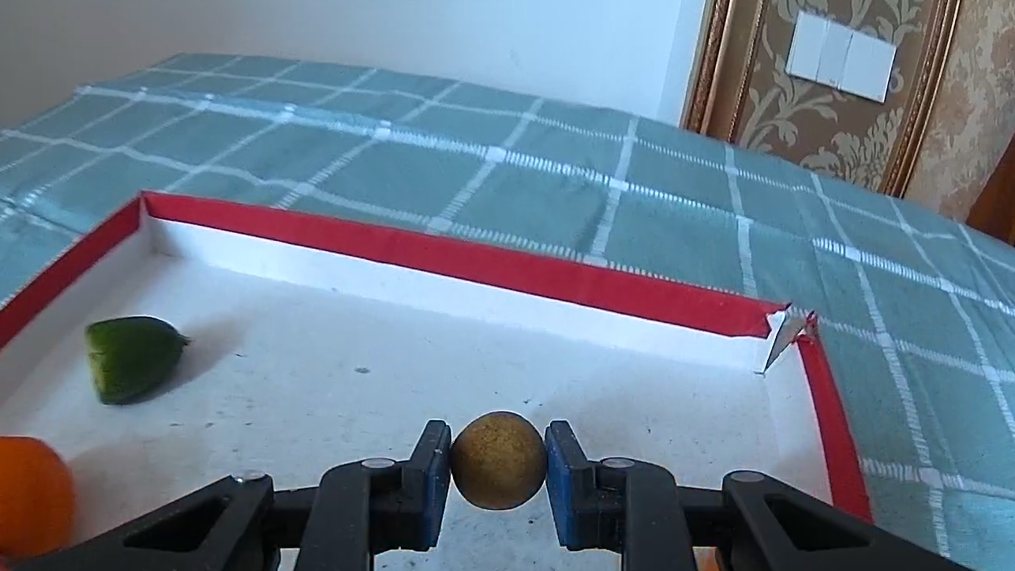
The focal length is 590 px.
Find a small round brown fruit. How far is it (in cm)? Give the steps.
Position in the image: (499, 474)
Endpoints: (492, 412), (504, 509)
Size in pixels = sqrt((504 - 492)**2 + (509 - 412)**2) = 98 px
True size ~ 2.1 cm
Distance from the camera = focal length * true size / size in pixels = 590 * 2.1 / 98 = 12.6 cm
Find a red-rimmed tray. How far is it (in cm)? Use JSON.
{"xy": [424, 243], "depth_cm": 24.9}
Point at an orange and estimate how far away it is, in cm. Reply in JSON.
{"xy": [11, 500], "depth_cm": 11.4}
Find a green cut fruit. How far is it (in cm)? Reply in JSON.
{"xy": [132, 358], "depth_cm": 18.4}
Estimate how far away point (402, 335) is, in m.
0.24
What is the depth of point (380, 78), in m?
0.55
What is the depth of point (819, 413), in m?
0.20
